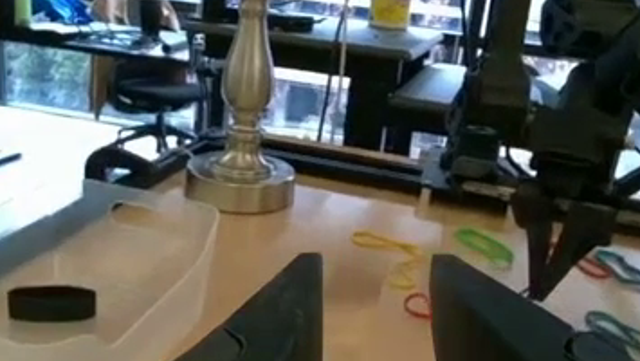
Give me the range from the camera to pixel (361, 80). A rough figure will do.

Close to 1119 mm.

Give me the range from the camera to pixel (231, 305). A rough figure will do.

Close to 452 mm.

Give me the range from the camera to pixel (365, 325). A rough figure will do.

Close to 451 mm.

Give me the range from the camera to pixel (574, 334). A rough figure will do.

Close to 73 mm.

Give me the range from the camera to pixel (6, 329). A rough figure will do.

Close to 387 mm.

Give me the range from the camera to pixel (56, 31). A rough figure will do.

Close to 2059 mm.

